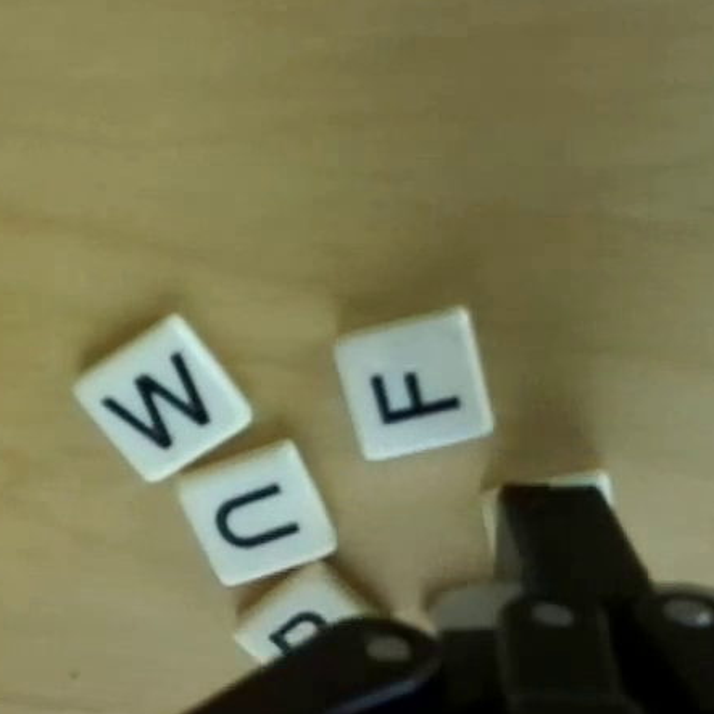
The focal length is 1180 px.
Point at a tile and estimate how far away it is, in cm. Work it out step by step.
Position in the image: (413, 384)
Edge pixels: (347, 402), (480, 370)
Apparent size = sqrt((480 - 347)**2 + (402 - 370)**2) = 137 px
Actual size ~ 1.9 cm
Distance from the camera = focal length * actual size / apparent size = 1180 * 1.9 / 137 = 16.4 cm
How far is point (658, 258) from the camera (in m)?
0.159
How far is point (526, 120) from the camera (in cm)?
15.1
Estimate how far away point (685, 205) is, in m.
0.156
